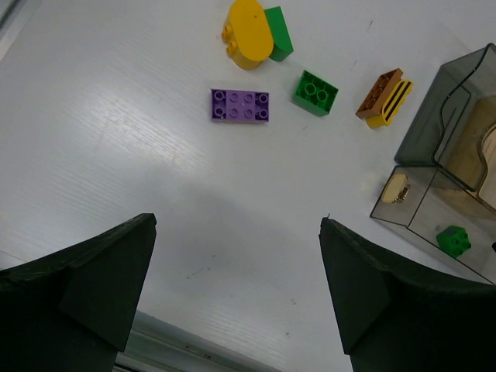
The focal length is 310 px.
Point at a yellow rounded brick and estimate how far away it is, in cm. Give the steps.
Pixel: (246, 29)
Edge pixels: (224, 41), (269, 26)
Size in pixels = √((269 - 224)² + (41 - 26)²) = 47 px
Real size ≈ 5.0 cm
Distance = focal length · real size / size in pixels = 310 · 5.0 / 47 = 33.0 cm
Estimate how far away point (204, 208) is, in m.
0.337
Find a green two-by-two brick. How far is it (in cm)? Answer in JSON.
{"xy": [283, 46], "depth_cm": 31.6}
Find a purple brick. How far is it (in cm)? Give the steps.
Pixel: (242, 106)
Edge pixels: (212, 105), (268, 107)
Size in pixels = √((268 - 212)² + (107 - 105)²) = 56 px
Real size ≈ 6.1 cm
Distance = focal length · real size / size in pixels = 310 · 6.1 / 56 = 33.8 cm
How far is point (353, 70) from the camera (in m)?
0.375
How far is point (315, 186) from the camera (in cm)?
37.1
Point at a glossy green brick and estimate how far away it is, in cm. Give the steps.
Pixel: (314, 96)
Edge pixels: (297, 85), (332, 104)
Size in pixels = √((332 - 297)² + (104 - 85)²) = 40 px
Real size ≈ 4.5 cm
Distance = focal length · real size / size in pixels = 310 · 4.5 / 40 = 34.9 cm
